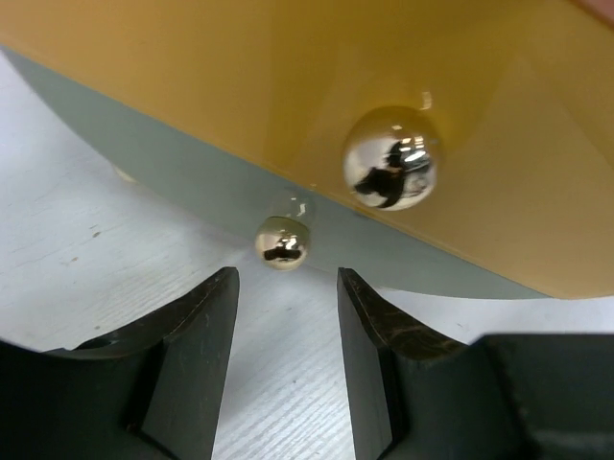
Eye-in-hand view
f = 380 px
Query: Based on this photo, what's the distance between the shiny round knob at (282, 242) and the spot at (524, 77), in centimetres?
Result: 9.7
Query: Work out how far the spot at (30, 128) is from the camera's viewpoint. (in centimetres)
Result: 18.8
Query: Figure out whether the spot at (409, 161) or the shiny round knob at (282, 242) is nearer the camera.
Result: spot at (409, 161)
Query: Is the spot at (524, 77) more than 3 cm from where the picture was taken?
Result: yes
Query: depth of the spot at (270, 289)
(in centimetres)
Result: 20.6
